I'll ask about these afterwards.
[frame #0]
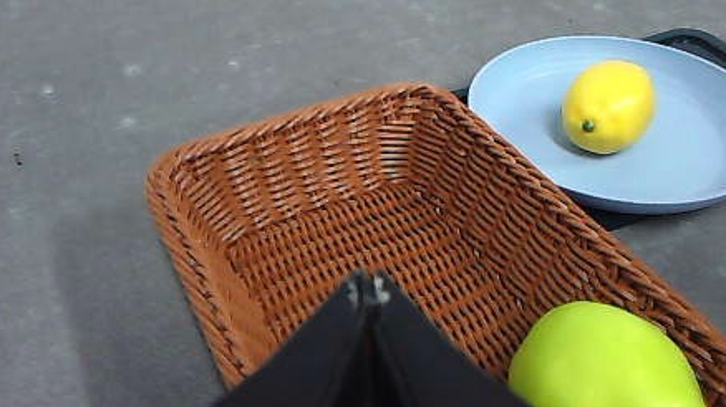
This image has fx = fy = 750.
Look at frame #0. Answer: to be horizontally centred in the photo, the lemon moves left.
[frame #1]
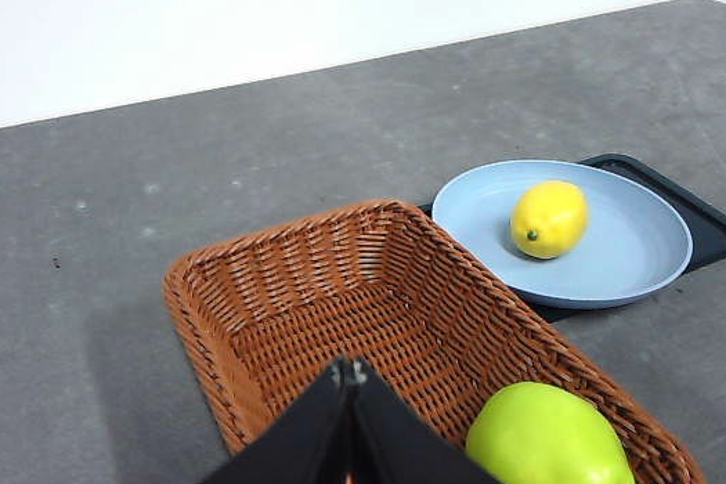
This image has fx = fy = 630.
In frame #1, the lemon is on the right.
